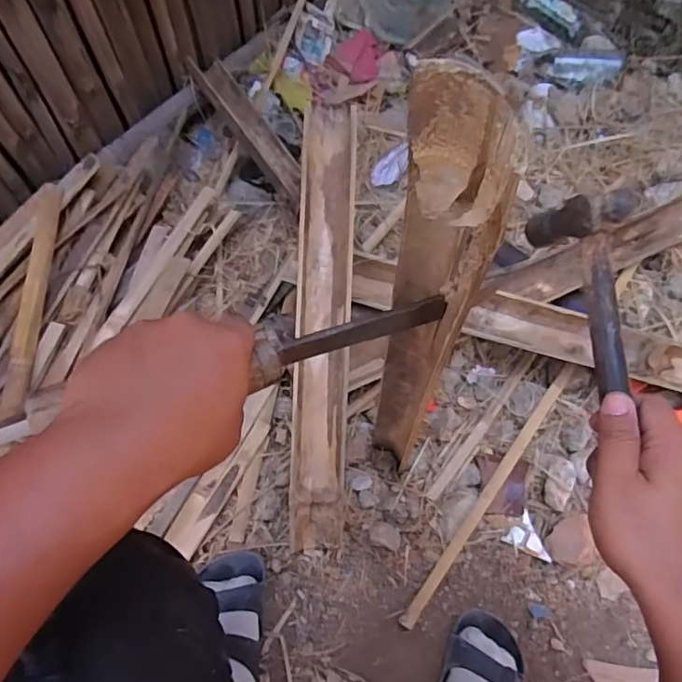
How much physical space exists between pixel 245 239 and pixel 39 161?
336 millimetres

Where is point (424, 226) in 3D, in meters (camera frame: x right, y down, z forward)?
(0.059, -0.076, 0.391)

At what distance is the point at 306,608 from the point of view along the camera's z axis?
724 millimetres

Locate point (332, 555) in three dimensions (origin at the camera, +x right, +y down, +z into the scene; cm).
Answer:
(-1.1, 30.3, 74.5)

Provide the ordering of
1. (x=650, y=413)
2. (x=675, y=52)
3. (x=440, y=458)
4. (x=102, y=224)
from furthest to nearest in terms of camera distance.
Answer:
(x=675, y=52) → (x=102, y=224) → (x=440, y=458) → (x=650, y=413)

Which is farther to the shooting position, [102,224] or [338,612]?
[102,224]

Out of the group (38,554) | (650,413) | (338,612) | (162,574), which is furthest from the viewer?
(338,612)

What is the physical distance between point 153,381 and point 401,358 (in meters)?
0.317

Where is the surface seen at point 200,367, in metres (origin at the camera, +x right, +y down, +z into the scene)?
(-0.075, 0.017, 0.307)

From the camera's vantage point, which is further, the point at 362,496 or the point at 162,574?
the point at 362,496

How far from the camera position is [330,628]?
0.713m

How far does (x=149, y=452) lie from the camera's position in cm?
27.0

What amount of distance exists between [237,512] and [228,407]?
0.512 metres

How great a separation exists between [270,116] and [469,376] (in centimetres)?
66.2

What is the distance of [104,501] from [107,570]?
0.134m

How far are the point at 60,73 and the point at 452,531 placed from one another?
90.6 centimetres

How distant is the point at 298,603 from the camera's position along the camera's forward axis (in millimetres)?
727

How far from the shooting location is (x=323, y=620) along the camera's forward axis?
0.718 meters

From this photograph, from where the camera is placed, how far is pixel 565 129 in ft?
3.677

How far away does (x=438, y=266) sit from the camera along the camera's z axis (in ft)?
1.369

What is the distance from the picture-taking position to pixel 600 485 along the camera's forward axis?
0.310 metres

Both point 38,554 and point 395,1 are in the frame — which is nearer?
point 38,554

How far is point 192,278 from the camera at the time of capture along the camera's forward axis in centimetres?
90.8
